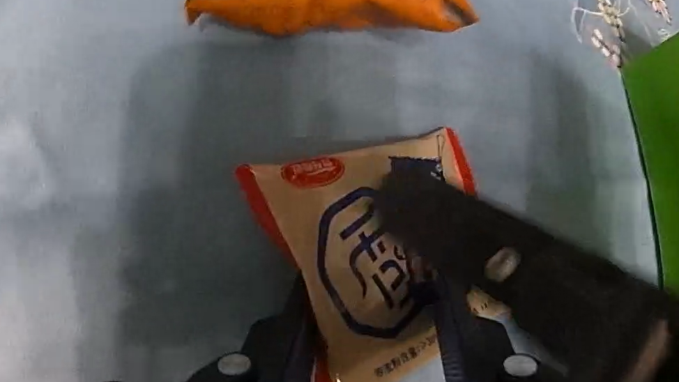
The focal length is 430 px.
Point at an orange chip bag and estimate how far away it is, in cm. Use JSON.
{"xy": [371, 295], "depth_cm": 11.6}
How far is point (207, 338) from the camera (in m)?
0.106
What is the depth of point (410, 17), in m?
0.125
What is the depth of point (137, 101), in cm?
11.4
